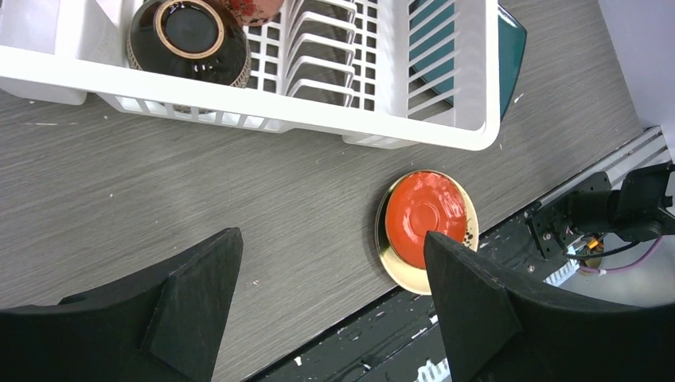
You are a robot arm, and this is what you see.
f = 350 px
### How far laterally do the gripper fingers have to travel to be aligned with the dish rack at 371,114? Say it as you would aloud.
three centimetres right

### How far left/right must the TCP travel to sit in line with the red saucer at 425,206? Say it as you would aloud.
eleven centimetres right

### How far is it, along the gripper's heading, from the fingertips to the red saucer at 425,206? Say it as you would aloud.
eighteen centimetres

